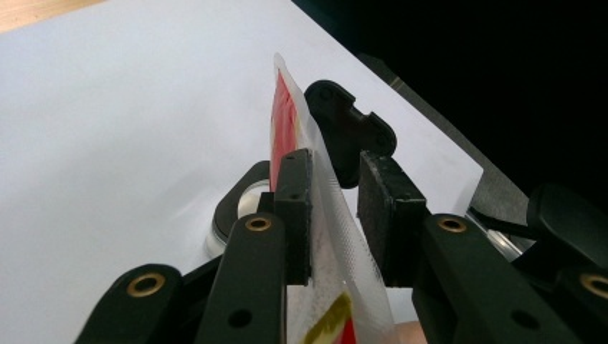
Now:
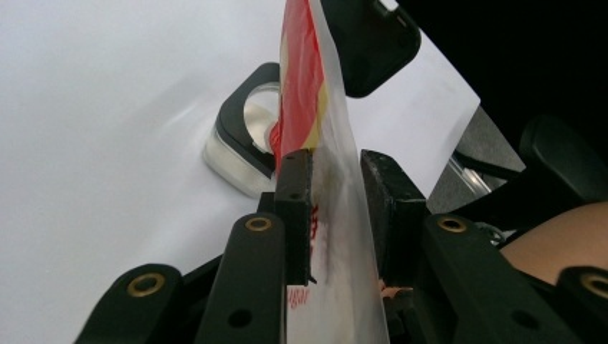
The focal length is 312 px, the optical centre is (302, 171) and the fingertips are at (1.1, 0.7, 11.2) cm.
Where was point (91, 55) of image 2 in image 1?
[108, 159]
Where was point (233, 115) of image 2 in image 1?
[227, 215]
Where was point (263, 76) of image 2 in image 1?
[257, 174]
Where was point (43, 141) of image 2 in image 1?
[57, 242]
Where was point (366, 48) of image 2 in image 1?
[349, 147]
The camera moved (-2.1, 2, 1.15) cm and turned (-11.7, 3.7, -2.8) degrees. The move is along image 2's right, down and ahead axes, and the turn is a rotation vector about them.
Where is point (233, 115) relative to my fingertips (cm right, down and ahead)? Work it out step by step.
In image 1: (227, 215)
Lens distortion: small
Corrected for the turn = (227, 215) rotated by (11.7, -3.7, 2.8) degrees = (205, 147)
Shift in y = 147 - 115 = 32 px
Pixels from centre = 147 - 171 = -24 px
Depth = (focal length · move down - pixels from centre · move ahead) / shift = (312 · 2 - (-24) · 1.15) / 32 = (624 - (-27.6)) / 32 = 651.6 / 32 = 20.4 cm
Right of the camera = (x - centre x) · depth / focal length = (233 - 302) · 20.4 / 312 = -4.5 cm
Down from the camera = (y - centre y) · depth / focal length = (115 - 171) · 20.4 / 312 = -3.7 cm
Offset = (right, down, depth) - fingertips = (-4.5, -3.7, 20.4) - (1.1, 0.7, 11.2) = (-5.6, -4.4, 9.2) cm
Would closing now pinch that exact spot? no
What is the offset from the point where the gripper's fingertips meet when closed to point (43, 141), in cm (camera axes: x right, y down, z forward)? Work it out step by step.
In image 1: (57, 242)
Lens distortion: small, but the parallax is too slight for a reliable depth
Depth ≈ 22.4 cm
Right of the camera ≈ -18.8 cm
Down from the camera ≈ -2.2 cm
Offset = (right, down, depth) - fingertips = (-18.8, -2.2, 22.4) - (1.1, 0.7, 11.2) = (-19.9, -2.9, 11.2) cm
Would closing now pinch that exact spot? no
